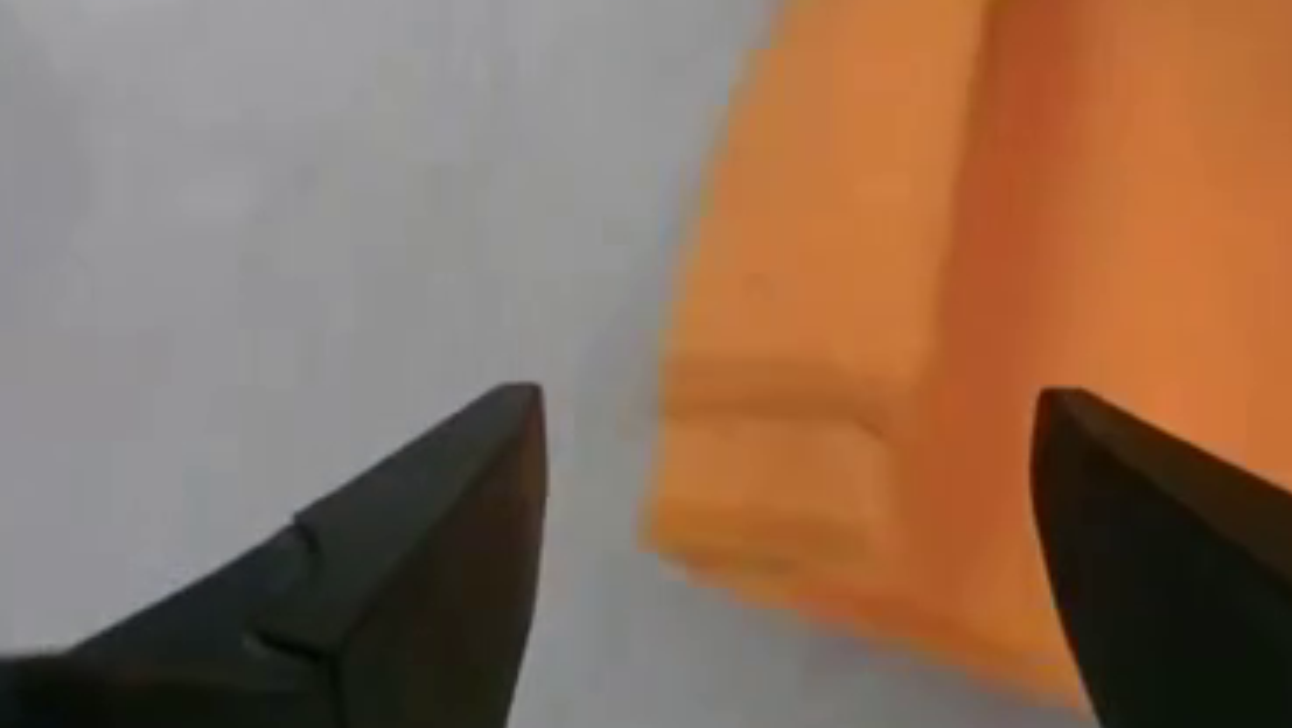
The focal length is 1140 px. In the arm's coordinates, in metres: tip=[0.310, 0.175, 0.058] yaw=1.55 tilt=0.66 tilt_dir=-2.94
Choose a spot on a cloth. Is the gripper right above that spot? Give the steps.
Cloth: pixel (772, 547)
Where the gripper would land: (823, 460)
Error right in the image ≈ -0.007 m
Error up in the image ≈ -0.010 m
Image right, in the arm's axes = (cos(yaw), sin(yaw)) = (cos(1.55), sin(1.55)) = (0.021, 1.000)
Image up, in the arm's axes = (-sin(yaw), cos(yaw)) = (-1.000, 0.021)
Move = error right × image right + error up × image up = -0.007 × (0.021, 1.000) + (-0.010) × (-1.000, 0.021) = (0.010, -0.007) m
Target = tip + move = (0.310, 0.175) + (0.010, -0.007) = (0.320, 0.168) m
Distance to move = √(0.010² + (-0.007)²) = 0.012 m
Lined up (within 0.02 m)? 0.012 < 0.02, so yes
